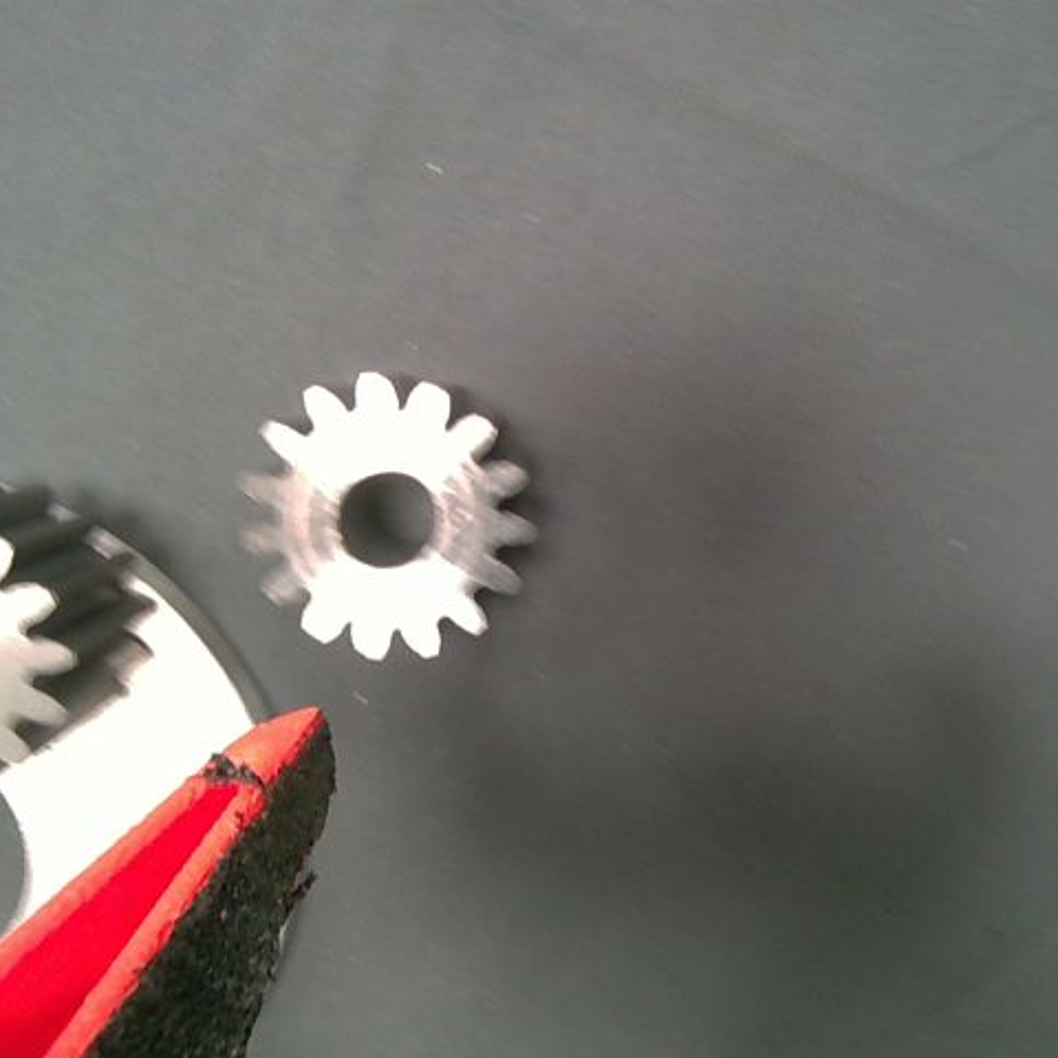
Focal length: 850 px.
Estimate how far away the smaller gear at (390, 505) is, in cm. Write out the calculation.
Real span ≈ 3.9 cm
Edges: (348, 627), (432, 386)
Span in pixels = sqrt((432 - 348)^2 + (627 - 386)^2) = 255 px
Depth = focal length * real span / span in pixels = 850 * 3.9 / 255 = 13.0 cm
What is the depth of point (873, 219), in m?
0.15
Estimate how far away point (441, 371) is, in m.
0.15
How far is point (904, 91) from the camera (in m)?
0.15
